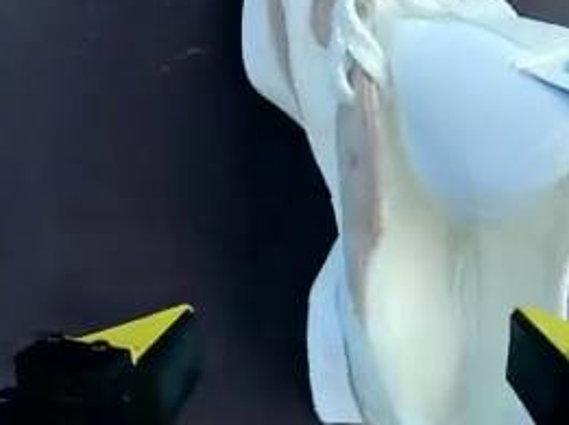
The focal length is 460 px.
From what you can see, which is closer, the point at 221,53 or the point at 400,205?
the point at 400,205

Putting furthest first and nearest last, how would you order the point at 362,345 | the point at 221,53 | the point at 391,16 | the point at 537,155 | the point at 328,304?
1. the point at 221,53
2. the point at 328,304
3. the point at 362,345
4. the point at 391,16
5. the point at 537,155

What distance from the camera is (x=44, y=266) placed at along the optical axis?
200 mm

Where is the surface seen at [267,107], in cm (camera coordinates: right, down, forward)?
(-0.9, -4.9, 21.6)

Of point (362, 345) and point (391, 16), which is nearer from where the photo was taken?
point (391, 16)

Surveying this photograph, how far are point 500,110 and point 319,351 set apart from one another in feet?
0.486

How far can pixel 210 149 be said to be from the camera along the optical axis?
0.696 feet

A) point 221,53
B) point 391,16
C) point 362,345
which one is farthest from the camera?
point 221,53

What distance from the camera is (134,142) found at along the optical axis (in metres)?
0.206

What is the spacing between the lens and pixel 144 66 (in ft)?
0.677

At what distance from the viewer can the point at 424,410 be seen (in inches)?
5.39

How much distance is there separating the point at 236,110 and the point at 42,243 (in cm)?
11.5

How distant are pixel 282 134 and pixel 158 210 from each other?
0.226 feet

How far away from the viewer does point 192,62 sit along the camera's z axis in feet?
0.690

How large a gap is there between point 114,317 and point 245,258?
70 millimetres

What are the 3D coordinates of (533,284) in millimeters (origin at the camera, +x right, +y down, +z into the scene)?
(87, 28, 146)

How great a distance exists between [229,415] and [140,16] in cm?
20.0

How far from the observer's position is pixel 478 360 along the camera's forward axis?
0.147m

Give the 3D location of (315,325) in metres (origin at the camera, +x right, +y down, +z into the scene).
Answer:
(0.013, 0.051, 0.203)

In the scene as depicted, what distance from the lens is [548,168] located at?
0.225 feet

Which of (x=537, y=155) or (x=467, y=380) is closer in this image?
(x=537, y=155)

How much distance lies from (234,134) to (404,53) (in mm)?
119

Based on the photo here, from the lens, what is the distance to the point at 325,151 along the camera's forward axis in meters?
0.139
